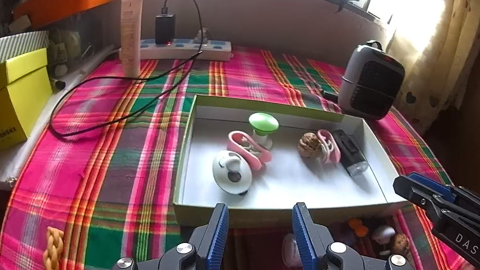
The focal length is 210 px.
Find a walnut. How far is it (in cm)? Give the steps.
Pixel: (309, 147)
Endpoints: (309, 132), (309, 157)
Size in pixels = 157 - 132 = 25 px
Actual size ≈ 2.9 cm
Distance from the camera = focal length * actual size / size in pixels = 210 * 2.9 / 25 = 24.4 cm
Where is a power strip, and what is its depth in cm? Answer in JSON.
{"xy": [181, 48], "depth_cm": 36.2}
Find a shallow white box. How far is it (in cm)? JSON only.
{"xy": [333, 196], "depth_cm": 21.2}
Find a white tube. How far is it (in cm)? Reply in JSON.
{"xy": [131, 5], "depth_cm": 20.7}
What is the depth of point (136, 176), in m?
0.18
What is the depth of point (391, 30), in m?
0.53
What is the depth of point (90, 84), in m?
0.26
